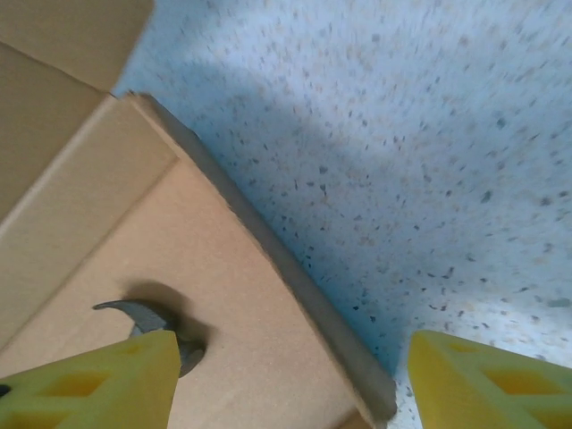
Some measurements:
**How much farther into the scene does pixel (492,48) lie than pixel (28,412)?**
about 9.2 cm

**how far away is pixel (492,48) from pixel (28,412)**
about 19.3 cm

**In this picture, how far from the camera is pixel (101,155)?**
about 17.2 cm

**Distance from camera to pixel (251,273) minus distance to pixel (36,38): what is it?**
about 5.3 cm

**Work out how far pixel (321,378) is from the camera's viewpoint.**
about 15.6 cm

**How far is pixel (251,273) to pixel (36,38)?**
about 12.8 cm

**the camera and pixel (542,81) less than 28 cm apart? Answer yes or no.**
yes

